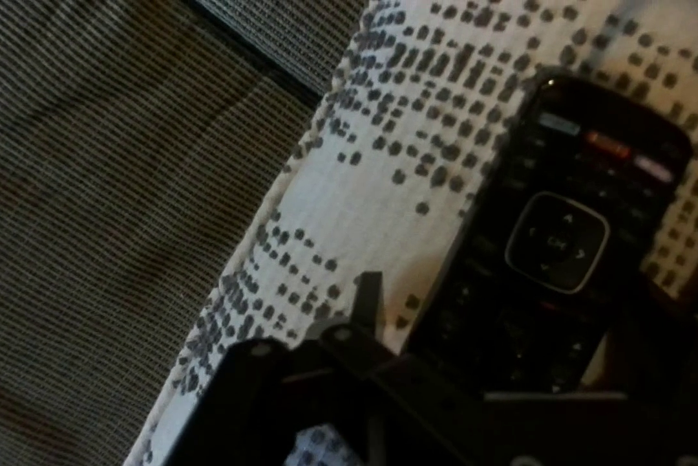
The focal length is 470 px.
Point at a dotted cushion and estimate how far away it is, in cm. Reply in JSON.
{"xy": [446, 60], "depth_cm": 16.8}
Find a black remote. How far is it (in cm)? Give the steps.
Position in the image: (576, 195)
Opposite edges: (482, 391), (624, 97)
Apparent size = √((624 − 482)² + (391 − 97)²) = 326 px
Physical size ≈ 9.9 cm
Distance from the camera = focal length × physical size ÷ apparent size = 470 × 9.9 ÷ 326 = 14.3 cm
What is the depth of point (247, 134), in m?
0.332
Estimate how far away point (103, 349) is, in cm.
34.2
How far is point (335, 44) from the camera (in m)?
0.299
